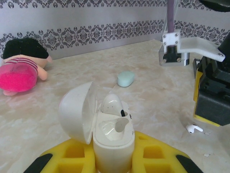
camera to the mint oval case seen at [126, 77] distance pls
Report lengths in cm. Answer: 38.3 cm
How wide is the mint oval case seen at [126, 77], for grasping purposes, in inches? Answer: 2.0 in
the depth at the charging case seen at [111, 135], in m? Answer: 0.070 m
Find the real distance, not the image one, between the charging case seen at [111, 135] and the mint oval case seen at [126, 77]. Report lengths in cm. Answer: 31.9 cm
